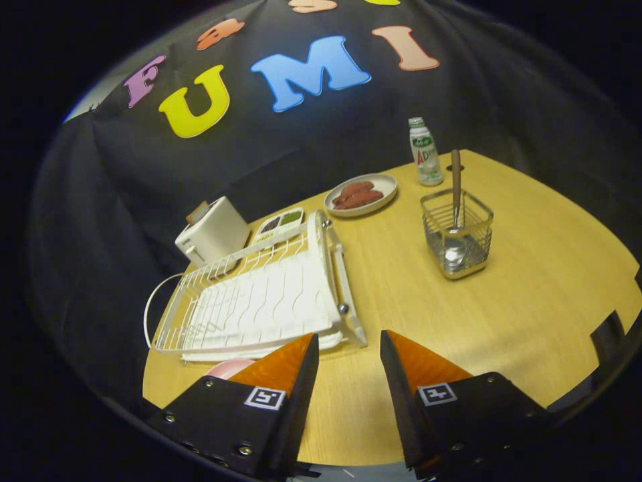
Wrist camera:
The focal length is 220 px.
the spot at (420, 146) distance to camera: 41.9 cm
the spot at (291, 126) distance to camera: 64.9 cm
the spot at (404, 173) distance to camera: 65.7 cm
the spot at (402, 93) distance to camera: 54.6 cm
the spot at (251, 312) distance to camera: 38.0 cm
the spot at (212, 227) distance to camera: 51.5 cm
